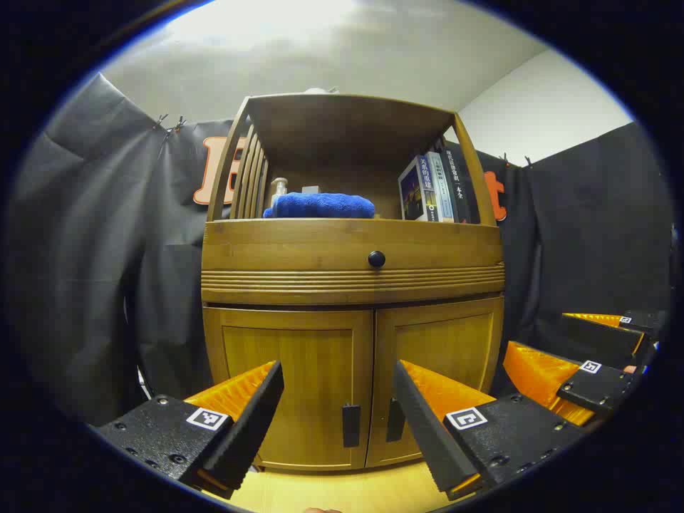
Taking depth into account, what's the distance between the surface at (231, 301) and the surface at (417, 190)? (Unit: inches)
20.6 in

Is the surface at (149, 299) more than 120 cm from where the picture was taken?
No

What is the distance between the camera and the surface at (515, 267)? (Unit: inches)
31.6 in

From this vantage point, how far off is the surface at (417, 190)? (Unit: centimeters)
56.1 cm

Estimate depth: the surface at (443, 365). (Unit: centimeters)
33.6 cm

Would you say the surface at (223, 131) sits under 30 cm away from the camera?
No

